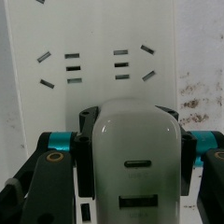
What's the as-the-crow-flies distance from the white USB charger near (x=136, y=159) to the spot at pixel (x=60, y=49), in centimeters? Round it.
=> ~7cm
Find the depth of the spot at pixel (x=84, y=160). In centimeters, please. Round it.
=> ~8cm
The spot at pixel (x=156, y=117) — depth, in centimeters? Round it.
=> ~7cm
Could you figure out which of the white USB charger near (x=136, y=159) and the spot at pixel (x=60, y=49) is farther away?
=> the spot at pixel (x=60, y=49)
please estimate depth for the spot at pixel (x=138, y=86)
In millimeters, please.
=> ~110mm
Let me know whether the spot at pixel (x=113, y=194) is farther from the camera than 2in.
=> yes
